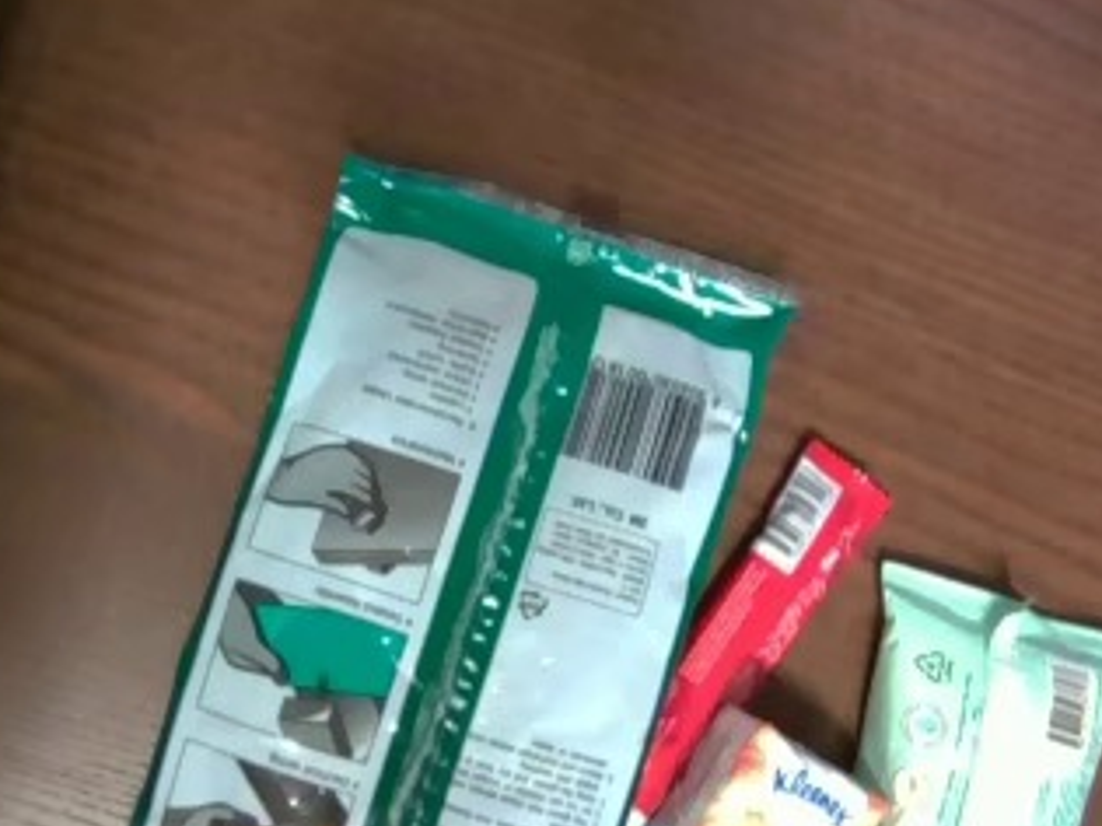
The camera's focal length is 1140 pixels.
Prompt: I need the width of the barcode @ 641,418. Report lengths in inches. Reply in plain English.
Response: I'd estimate 1.3 in.

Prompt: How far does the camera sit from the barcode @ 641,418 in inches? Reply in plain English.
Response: Depth: 12.9 in.

